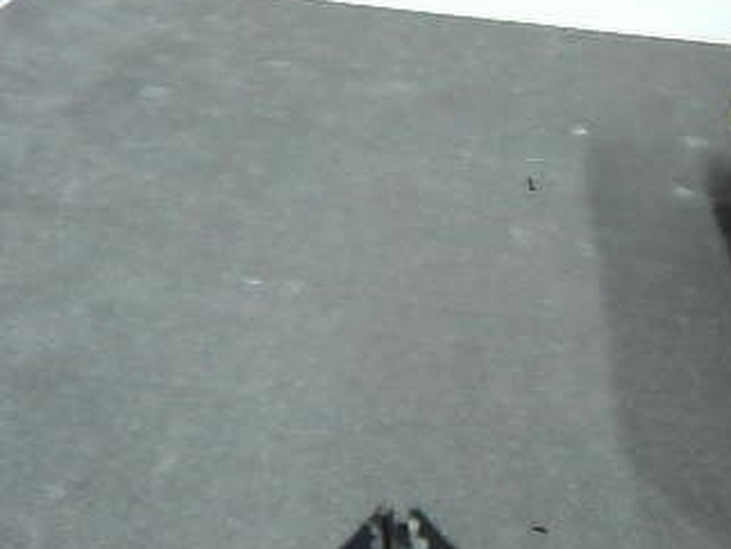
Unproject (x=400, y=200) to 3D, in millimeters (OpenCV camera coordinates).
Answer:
(16, -34, 480)

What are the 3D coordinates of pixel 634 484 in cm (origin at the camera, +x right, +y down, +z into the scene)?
(8.5, 6.6, 32.0)

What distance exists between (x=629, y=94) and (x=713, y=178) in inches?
4.73

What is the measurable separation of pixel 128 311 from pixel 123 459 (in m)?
0.083

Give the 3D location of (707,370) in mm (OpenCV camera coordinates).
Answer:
(127, 36, 377)

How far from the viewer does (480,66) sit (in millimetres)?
654

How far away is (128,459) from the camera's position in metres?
0.313

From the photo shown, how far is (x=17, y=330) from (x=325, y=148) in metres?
0.206

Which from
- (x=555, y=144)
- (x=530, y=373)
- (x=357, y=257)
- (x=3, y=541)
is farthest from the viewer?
(x=555, y=144)

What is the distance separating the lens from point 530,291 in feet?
1.372

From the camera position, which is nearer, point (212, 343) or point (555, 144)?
point (212, 343)

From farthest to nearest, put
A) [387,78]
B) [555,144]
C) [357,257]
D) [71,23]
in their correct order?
[71,23] > [387,78] > [555,144] > [357,257]

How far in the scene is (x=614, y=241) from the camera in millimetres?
462

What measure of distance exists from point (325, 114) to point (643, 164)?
0.171 m

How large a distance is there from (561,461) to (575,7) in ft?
1.576

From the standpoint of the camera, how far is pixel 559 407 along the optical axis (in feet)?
1.154

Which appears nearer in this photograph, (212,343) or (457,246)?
(212,343)

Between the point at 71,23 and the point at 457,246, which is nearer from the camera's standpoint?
the point at 457,246

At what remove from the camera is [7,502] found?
295 mm

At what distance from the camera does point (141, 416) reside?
332mm

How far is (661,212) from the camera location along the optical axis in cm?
49.1

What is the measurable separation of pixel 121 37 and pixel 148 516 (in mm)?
426

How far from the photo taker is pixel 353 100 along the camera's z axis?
58.5 cm
